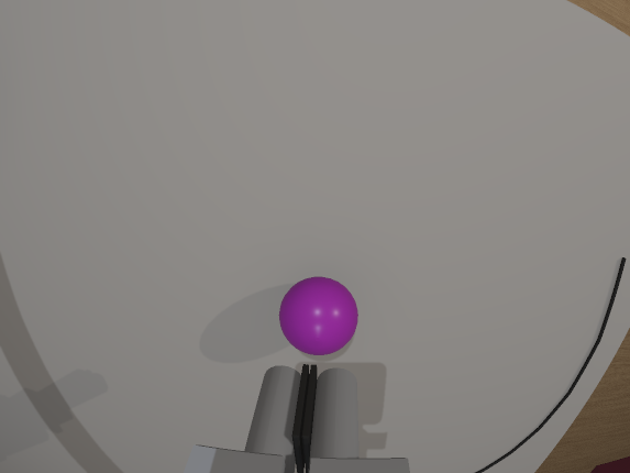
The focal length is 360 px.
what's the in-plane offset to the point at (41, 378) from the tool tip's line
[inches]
11 inches to the left, 5 inches down.
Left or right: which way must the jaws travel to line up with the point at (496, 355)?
Right.
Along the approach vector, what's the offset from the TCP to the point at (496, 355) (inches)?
4 inches.
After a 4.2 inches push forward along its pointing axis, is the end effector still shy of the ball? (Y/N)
N.
